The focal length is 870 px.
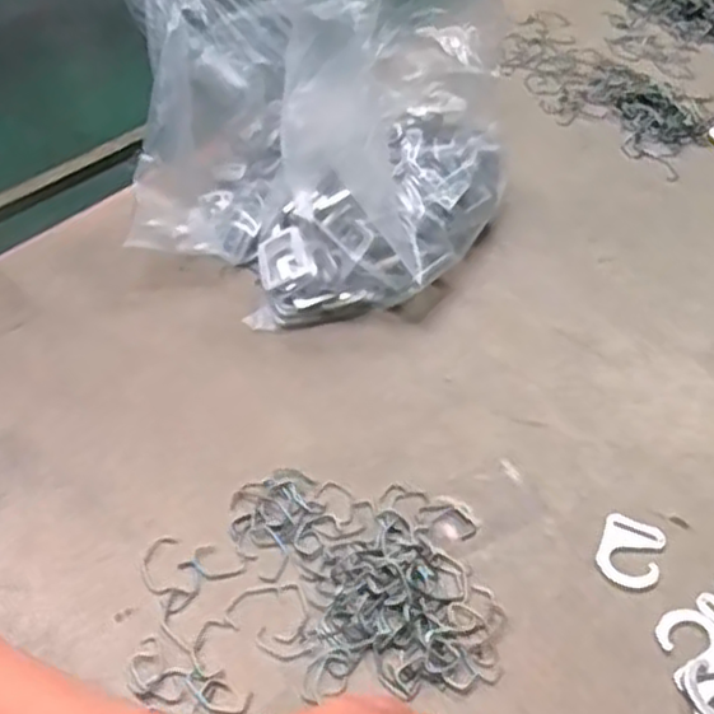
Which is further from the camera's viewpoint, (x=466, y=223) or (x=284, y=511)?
(x=466, y=223)

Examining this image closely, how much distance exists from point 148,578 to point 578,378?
314 mm

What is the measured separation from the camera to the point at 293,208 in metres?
0.643

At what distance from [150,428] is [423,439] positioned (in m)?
0.175

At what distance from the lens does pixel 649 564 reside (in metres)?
0.511

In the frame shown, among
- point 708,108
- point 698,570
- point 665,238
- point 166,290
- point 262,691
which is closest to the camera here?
point 262,691

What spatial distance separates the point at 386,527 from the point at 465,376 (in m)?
0.137

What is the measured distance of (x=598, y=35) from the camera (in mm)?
963

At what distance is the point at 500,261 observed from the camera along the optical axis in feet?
2.276

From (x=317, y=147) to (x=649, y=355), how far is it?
0.287 metres

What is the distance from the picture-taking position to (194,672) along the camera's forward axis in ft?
1.494

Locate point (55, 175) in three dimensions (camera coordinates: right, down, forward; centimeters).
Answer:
(-52.7, -31.8, 150.8)

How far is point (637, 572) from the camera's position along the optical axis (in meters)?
0.508

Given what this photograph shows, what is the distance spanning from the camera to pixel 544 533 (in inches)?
20.59

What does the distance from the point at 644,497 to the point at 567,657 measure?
12.1 cm

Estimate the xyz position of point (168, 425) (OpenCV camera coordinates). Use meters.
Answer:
(-0.121, 0.044, 0.561)

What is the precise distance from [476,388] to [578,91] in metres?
0.419

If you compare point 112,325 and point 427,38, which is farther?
point 427,38

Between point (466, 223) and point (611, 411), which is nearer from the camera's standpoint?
point (611, 411)

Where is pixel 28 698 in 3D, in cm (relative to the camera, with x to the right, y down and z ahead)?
(-12.6, 13.1, 33.8)

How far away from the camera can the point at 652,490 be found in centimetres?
54.7

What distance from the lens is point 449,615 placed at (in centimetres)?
48.0

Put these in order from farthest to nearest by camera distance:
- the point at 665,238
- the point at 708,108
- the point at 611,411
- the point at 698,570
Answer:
1. the point at 708,108
2. the point at 665,238
3. the point at 611,411
4. the point at 698,570
